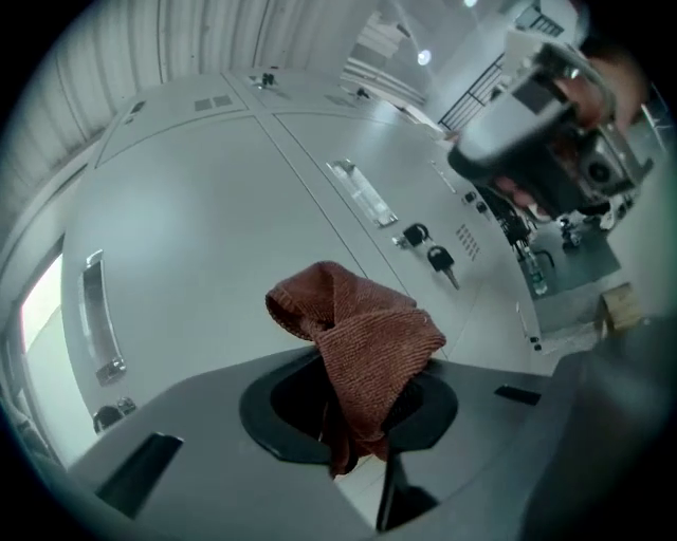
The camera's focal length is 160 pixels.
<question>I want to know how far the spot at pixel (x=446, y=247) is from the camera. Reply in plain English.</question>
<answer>The distance between the lens and the spot at pixel (x=446, y=247) is 21.4 cm.</answer>
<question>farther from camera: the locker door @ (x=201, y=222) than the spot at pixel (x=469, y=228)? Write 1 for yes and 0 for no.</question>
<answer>0</answer>
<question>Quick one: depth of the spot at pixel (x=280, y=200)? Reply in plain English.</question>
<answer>The camera is separated from the spot at pixel (x=280, y=200) by 13.8 cm.</answer>
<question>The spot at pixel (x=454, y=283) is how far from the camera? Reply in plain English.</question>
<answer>In camera coordinates, the spot at pixel (x=454, y=283) has a depth of 14.9 cm.</answer>
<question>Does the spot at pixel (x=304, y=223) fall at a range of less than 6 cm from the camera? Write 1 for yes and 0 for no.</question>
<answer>0</answer>
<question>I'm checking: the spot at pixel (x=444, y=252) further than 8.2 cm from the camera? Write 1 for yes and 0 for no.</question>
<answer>1</answer>
